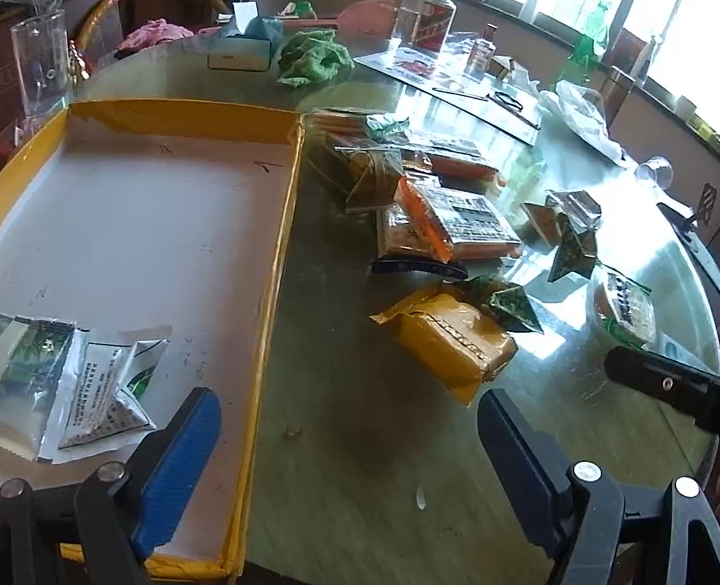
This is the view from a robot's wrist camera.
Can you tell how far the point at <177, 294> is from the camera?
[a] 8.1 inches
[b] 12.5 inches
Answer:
a
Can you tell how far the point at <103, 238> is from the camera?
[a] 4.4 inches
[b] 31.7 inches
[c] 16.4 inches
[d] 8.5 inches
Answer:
d
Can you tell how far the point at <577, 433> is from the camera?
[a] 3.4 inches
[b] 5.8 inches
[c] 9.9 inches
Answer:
c
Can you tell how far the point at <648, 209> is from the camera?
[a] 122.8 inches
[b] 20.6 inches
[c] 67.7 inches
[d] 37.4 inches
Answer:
b
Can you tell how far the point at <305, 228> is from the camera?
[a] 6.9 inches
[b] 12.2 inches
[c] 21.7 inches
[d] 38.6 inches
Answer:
b
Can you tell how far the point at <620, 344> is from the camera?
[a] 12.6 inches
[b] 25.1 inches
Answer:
a
